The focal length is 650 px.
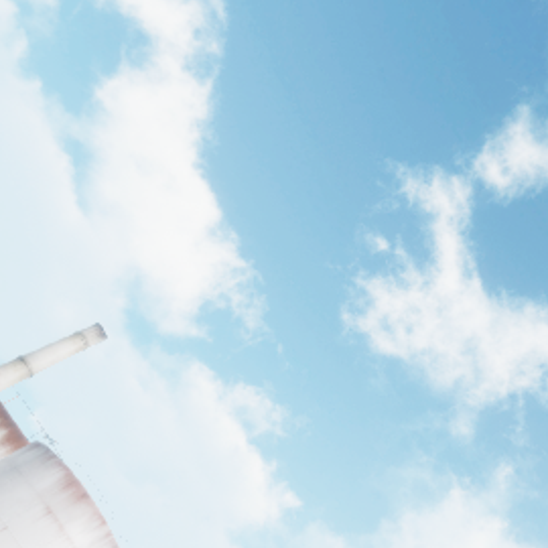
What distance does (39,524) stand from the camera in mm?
46594

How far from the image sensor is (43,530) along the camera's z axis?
46.5 meters

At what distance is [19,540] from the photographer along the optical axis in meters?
45.6

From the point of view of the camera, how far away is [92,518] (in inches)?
1898

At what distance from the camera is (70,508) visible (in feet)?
157
